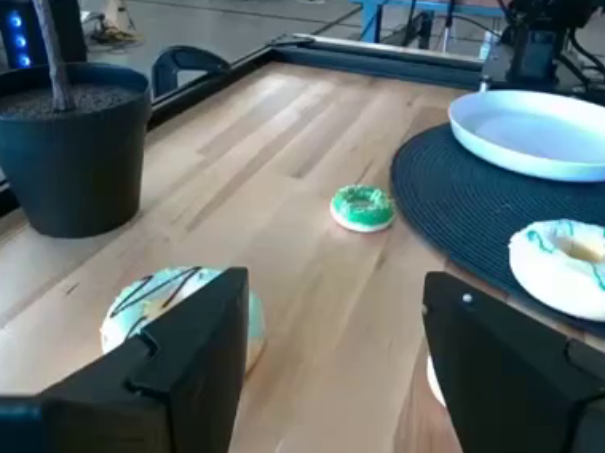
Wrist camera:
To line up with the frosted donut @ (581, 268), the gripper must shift right.
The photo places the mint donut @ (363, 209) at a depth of 39.1cm.
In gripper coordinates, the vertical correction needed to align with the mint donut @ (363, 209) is 7.9cm down.
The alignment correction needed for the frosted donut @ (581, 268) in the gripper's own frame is 15.6cm to the right and 8.3cm down.
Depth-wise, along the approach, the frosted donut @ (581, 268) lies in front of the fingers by 17.9cm.
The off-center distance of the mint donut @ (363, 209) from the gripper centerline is 3.6cm to the right.
